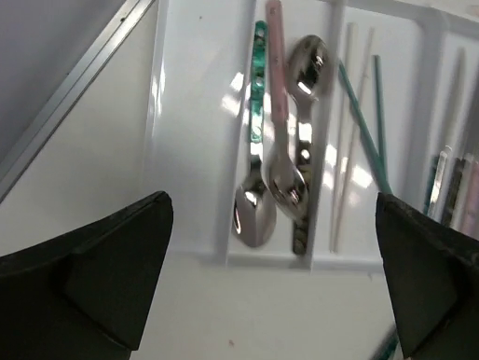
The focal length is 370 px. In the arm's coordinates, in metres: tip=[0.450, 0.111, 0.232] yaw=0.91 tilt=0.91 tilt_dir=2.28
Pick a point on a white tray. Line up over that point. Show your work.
White tray: pixel (209, 12)
Going straight down, the gripper lands at: (226, 176)
Offset right in the picture ~ -0.018 m
Offset up in the picture ~ 0.156 m
Picture right, in the arm's axes = (cos(yaw), sin(yaw)) = (cos(0.91), sin(0.91)) = (0.614, 0.790)
Picture up, in the arm's axes = (-sin(yaw), cos(yaw)) = (-0.790, 0.614)
Move = offset right * picture right + offset up * picture up = -0.018 * (0.614, 0.790) + 0.156 * (-0.790, 0.614) = (-0.134, 0.082) m
Goal = tip + move = (0.450, 0.111) + (-0.134, 0.082) = (0.316, 0.193) m
Distance to move = sqrt((-0.134)**2 + 0.082**2) = 0.157 m
Already lined up (within 0.02 m)? 0.157 >= 0.02, so no
